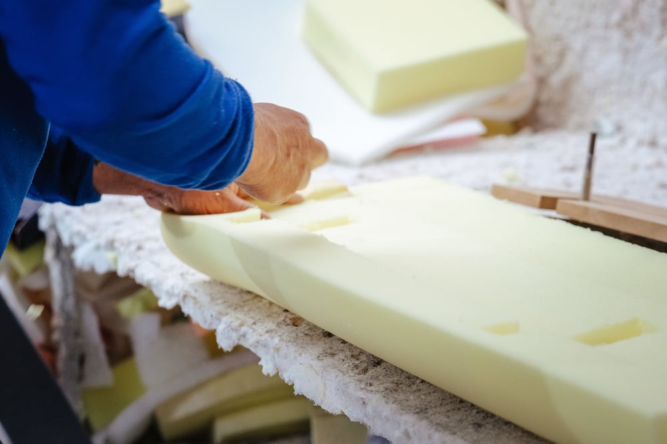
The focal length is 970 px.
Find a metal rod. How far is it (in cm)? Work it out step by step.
Position in the image: (589, 169)
Edge pixels: (585, 200), (593, 133)
Apparent span = √((593 - 585)² + (200 - 133)²) = 67 px
Physical span ≈ 7.6 cm
Depth = focal length × physical span / apparent span = 970 × 7.6 / 67 = 110.0 cm
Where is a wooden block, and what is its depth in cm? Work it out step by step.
Position in the image: (531, 196)
Edge pixels: (491, 192), (575, 198)
Apparent span = √((575 - 491)² + (198 - 192)²) = 84 px
Physical span ≈ 9.5 cm
Depth = focal length × physical span / apparent span = 970 × 9.5 / 84 = 109.7 cm
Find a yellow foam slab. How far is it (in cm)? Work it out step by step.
Position in the image: (218, 400)
Edge pixels: (158, 421), (279, 379)
Apparent span = √((279 - 158)² + (421 - 379)²) = 128 px
Physical span ≈ 17.5 cm
Depth = focal length × physical span / apparent span = 970 × 17.5 / 128 = 132.6 cm
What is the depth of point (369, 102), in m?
1.473
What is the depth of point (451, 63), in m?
1.485
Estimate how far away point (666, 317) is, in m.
0.773
